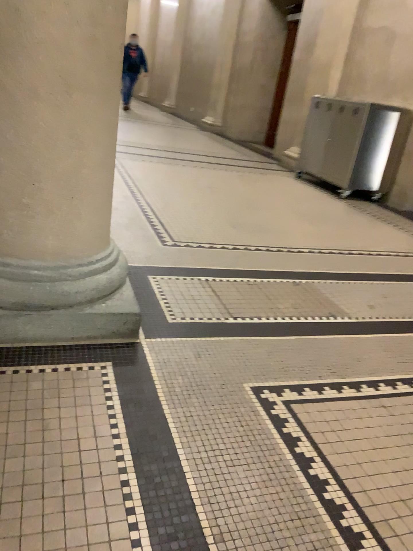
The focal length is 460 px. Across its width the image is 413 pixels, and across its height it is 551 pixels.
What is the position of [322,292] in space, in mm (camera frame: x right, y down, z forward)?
(622, 124, 2436)

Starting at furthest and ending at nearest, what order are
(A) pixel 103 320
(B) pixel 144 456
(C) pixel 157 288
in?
(C) pixel 157 288, (A) pixel 103 320, (B) pixel 144 456

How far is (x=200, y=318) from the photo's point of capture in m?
1.96

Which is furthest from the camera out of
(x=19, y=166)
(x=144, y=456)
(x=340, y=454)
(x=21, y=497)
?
(x=19, y=166)

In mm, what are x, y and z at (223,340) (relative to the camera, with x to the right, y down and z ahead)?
(71, 279, 1812)

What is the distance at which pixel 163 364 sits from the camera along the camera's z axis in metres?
1.59

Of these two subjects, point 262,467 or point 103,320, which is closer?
point 262,467

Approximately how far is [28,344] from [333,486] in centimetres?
108

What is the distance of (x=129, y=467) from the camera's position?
115cm

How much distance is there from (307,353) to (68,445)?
1008mm

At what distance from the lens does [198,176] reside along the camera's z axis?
4855mm

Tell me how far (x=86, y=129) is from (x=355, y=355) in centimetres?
135

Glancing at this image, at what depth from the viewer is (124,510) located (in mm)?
1039

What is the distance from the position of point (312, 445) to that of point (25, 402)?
84 centimetres

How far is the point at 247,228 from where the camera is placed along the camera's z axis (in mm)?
3393

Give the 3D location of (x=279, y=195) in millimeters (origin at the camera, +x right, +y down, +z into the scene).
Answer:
(765, -762, 4742)

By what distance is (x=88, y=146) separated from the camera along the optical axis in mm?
1543

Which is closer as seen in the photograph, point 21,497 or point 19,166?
point 21,497

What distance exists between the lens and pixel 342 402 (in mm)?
1568

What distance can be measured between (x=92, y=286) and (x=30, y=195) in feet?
1.26

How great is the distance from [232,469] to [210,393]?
31cm

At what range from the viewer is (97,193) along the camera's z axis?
1.66 metres

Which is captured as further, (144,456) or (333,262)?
(333,262)
